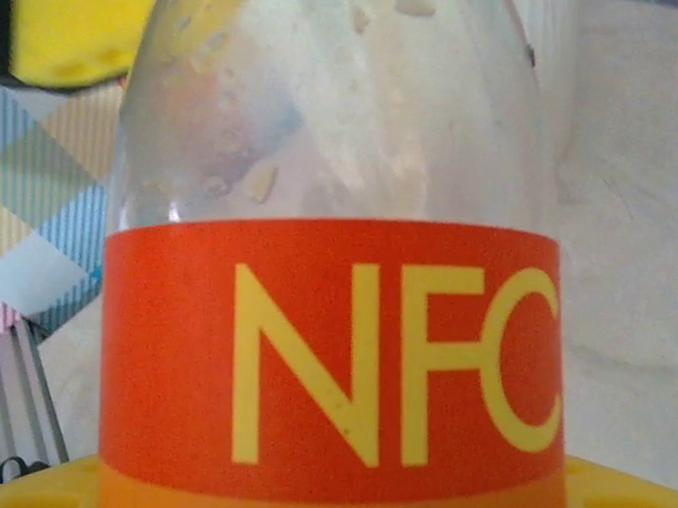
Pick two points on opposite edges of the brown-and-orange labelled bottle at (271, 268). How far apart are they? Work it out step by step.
Actual size ≈ 5.2 cm
Endpoints: (105, 268), (557, 268)
Size in pixels = 557 − 105 = 452 px
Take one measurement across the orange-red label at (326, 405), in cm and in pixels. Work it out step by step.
Actual size ≈ 5.2 cm
Endpoints: (102, 405), (561, 405)
Size in pixels = 561 − 102 = 459 px
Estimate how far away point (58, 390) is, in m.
0.529
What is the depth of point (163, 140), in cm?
6.0
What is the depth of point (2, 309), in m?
0.610
